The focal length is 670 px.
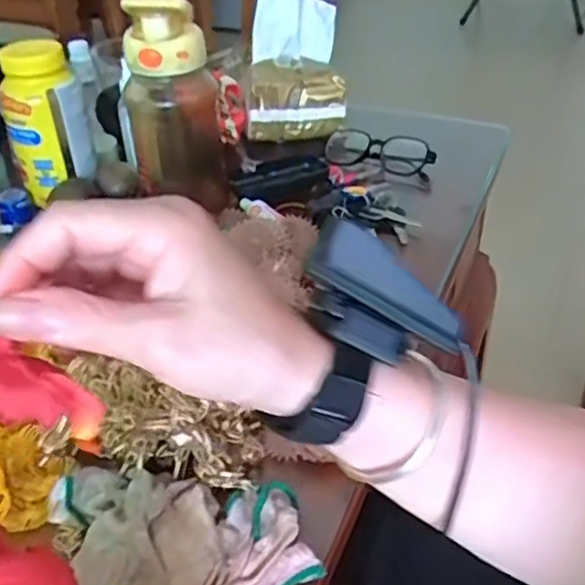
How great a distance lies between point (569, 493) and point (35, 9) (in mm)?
1793

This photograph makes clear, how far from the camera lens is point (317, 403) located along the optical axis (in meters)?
0.262

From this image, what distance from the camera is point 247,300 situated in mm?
254

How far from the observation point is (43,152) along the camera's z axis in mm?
680

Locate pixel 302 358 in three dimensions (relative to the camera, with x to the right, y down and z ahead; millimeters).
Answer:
(4, 25, 261)

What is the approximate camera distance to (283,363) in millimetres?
255

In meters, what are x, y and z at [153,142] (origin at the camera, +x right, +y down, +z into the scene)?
(-0.132, -0.143, 0.638)

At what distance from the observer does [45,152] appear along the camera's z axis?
26.72 inches

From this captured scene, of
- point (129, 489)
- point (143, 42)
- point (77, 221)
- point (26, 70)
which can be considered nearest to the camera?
point (77, 221)

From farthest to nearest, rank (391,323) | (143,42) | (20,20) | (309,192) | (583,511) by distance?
(20,20) > (309,192) > (143,42) > (583,511) > (391,323)

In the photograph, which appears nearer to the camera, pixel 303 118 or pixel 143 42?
pixel 143 42

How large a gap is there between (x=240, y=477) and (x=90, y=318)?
0.706 ft

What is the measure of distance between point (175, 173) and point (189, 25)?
13.8cm

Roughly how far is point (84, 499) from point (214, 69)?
0.654 metres

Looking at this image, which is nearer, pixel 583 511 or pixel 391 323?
pixel 391 323

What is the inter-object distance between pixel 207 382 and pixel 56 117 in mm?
507

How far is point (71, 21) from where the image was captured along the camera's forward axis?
1.721 m

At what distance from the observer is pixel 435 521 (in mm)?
321

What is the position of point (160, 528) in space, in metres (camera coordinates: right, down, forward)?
(-0.076, 0.136, 0.389)

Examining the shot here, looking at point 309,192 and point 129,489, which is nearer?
point 129,489

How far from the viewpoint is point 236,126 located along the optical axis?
0.794 metres

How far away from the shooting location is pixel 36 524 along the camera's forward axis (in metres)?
0.409

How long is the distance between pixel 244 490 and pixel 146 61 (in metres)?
0.375
